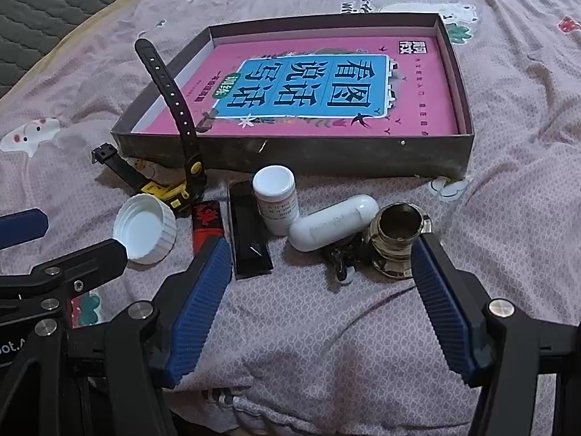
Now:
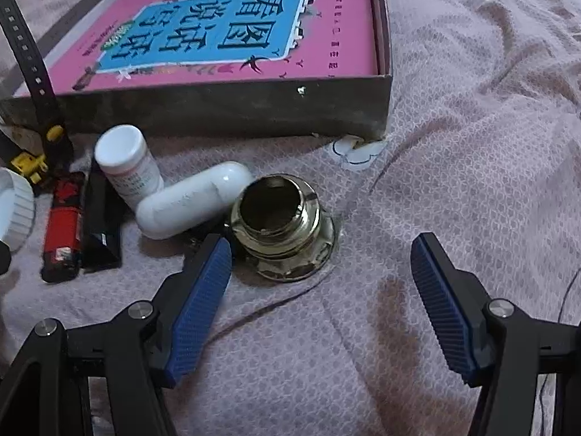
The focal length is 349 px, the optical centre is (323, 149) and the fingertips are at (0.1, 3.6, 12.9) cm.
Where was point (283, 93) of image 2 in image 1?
[393, 146]
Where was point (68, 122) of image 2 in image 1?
[204, 159]
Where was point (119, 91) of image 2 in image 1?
[250, 137]
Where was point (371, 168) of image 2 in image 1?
[460, 198]
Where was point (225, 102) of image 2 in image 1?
[347, 151]
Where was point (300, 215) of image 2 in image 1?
[421, 230]
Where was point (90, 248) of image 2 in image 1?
[246, 259]
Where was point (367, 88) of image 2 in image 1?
[455, 143]
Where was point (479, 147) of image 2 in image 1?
[531, 183]
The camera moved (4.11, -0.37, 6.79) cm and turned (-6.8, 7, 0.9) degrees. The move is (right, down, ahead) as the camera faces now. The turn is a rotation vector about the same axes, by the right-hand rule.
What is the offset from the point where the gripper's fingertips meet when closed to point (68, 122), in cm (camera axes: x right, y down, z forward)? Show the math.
Match in image 1: (204, 159)
Lens distortion: too large to triangulate
Depth by eye ≈ 18.9 cm
Right of the camera ≈ -17.2 cm
Down from the camera ≈ -1.8 cm
From the fingertips = (right, down, depth) - fingertips = (-17.2, -1.8, 18.9) - (0.1, 3.6, 12.9) = (-17.3, -5.4, 6.0) cm
Between the fingers? no
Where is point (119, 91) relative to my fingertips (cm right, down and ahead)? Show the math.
Match in image 1: (250, 137)
Lens distortion: too large to triangulate
Depth by eye ≈ 16.4 cm
Right of the camera ≈ -11.1 cm
Down from the camera ≈ -3.1 cm
From the fingertips = (right, down, depth) - fingertips = (-11.1, -3.1, 16.4) - (0.1, 3.6, 12.9) = (-11.2, -6.7, 3.5) cm
Between the fingers? no
